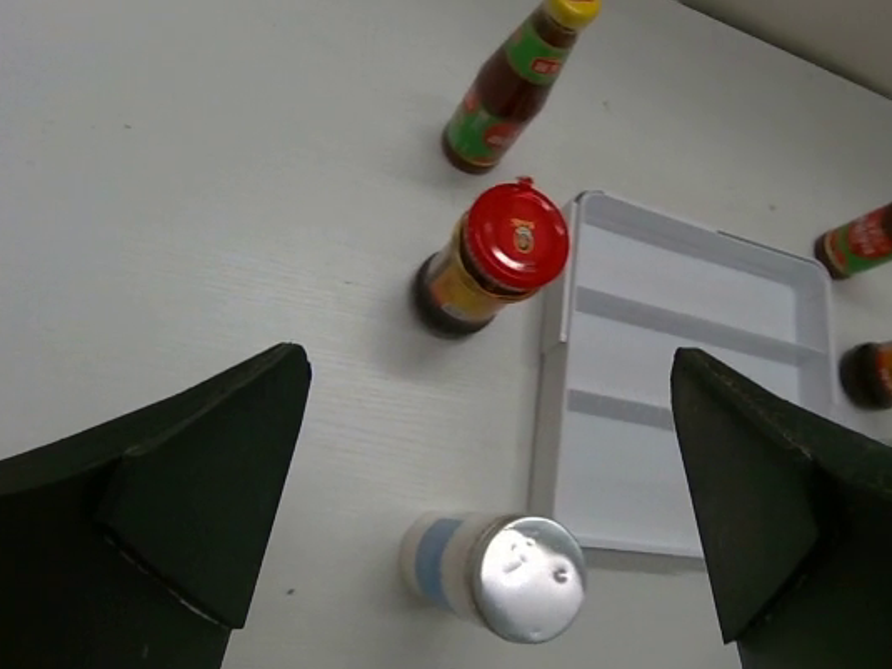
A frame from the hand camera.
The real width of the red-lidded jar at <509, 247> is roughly 5.8 cm.
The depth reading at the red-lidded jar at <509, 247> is 37.4 cm.
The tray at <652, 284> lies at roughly 57.0 cm from the camera.
